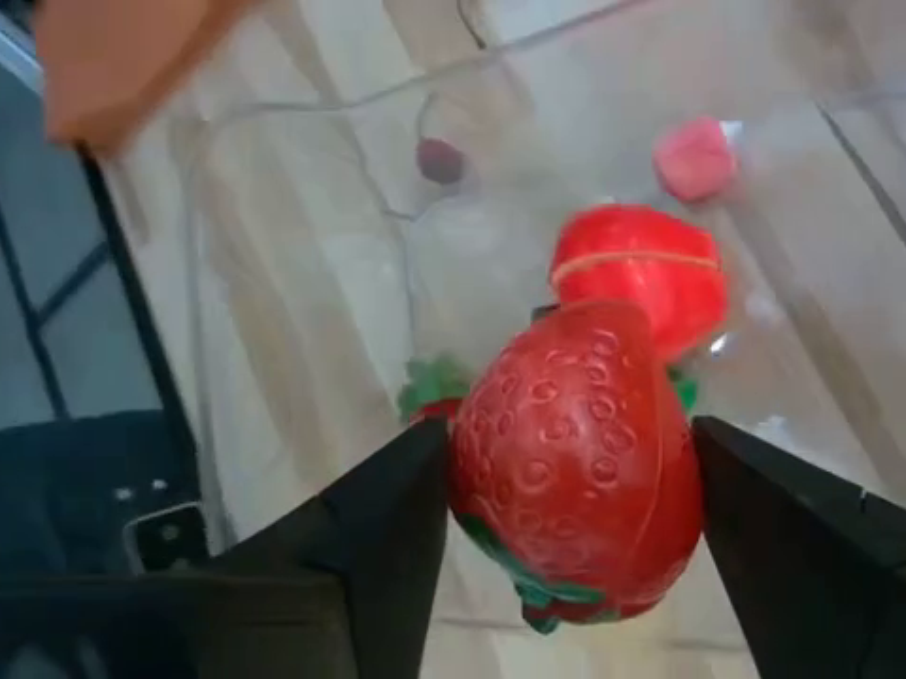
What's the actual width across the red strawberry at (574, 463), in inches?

Approx. 1.5 inches

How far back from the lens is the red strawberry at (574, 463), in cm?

Approx. 8.8 centimetres

